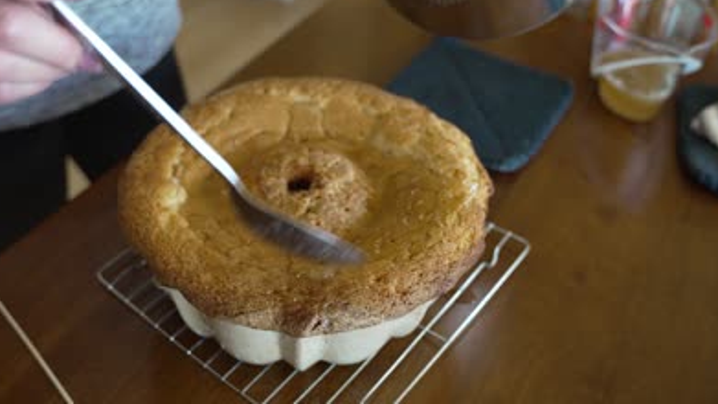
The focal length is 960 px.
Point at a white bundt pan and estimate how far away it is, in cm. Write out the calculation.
Pixel: (296, 344)
Edge pixels: (184, 322), (412, 331)
Span in pixels = sqrt((412 - 184)**2 + (331 - 322)**2) = 228 px
Physical span ~ 15.7 cm
Depth = focal length * physical span / span in pixels = 960 * 15.7 / 228 = 66.1 cm
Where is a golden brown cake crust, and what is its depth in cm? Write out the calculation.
Pixel: (318, 184)
Edge pixels: (120, 210), (487, 202)
Span in pixels = sqrt((487 - 120)**2 + (210 - 202)**2) = 367 px
Physical span ~ 26.5 cm
Depth = focal length * physical span / span in pixels = 960 * 26.5 / 367 = 69.3 cm
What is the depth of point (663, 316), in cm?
71.9
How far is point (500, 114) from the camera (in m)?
0.88
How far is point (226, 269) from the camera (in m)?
0.65
